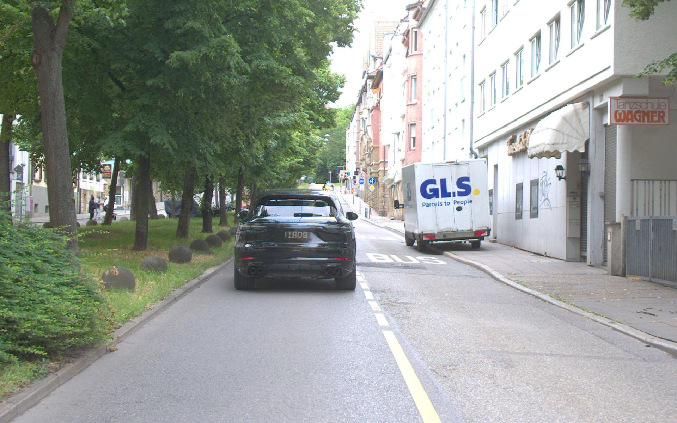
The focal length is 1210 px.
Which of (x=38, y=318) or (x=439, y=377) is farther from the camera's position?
(x=439, y=377)

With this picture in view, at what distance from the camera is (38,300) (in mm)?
9526

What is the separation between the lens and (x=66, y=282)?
33.4ft

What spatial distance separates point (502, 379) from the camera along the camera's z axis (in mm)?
10593

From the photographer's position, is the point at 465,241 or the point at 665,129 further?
the point at 465,241

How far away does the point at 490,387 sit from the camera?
32.6 ft

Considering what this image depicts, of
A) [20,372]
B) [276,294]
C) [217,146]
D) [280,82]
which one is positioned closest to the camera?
[20,372]

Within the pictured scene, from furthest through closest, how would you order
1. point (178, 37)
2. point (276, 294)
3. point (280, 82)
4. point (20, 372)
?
point (280, 82), point (178, 37), point (276, 294), point (20, 372)

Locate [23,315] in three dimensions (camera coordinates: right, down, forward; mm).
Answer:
(-2396, 821, 9249)

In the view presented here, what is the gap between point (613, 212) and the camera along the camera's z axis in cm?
2744

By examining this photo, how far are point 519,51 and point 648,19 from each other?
63.1 ft

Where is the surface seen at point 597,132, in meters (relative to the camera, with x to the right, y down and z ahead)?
(5.98, -1.71, 27.71)

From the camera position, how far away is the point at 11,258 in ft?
31.5

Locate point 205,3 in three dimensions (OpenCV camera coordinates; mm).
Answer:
(-2620, -4054, 24222)

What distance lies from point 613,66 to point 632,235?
12.2 ft

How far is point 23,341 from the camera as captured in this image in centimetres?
915

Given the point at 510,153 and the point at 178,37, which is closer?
the point at 178,37

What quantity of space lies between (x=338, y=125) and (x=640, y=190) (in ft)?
103

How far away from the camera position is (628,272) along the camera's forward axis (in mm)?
25538

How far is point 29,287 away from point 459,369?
3.97 m

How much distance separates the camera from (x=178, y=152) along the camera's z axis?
937 inches

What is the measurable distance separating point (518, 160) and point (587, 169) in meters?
8.36

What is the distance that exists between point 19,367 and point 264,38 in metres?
19.7
